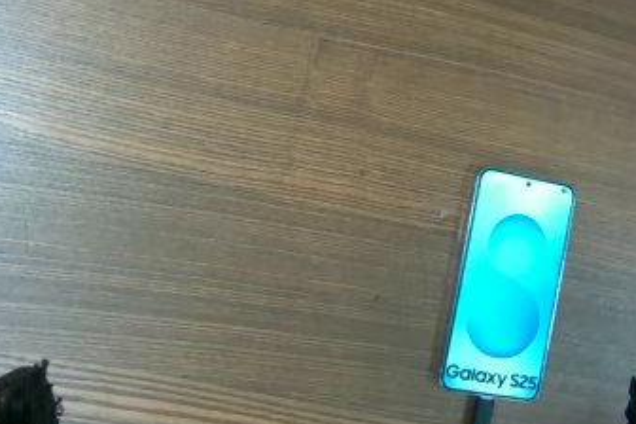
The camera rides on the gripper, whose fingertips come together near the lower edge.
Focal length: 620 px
Give the horizontal offset in the image from the fingertips to the phone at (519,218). In meters, please. -> 0.108 meters to the right
Can you tell how far the phone is from the camera, in meters? -> 0.402 meters
